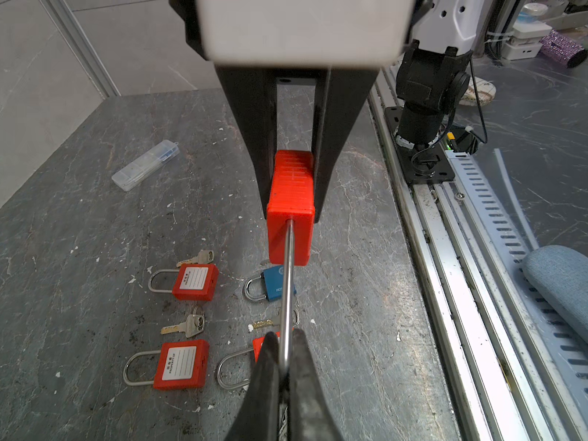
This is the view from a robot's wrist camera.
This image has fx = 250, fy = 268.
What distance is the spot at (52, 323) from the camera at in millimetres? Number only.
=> 307
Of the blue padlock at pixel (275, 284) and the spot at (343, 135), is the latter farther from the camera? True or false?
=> False
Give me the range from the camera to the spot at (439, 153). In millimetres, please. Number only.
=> 412
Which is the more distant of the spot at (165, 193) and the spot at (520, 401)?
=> spot at (165, 193)
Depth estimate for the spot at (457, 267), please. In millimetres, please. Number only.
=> 312
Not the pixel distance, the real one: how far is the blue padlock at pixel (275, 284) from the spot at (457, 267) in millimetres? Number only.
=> 223
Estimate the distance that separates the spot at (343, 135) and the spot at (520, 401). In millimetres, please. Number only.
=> 293
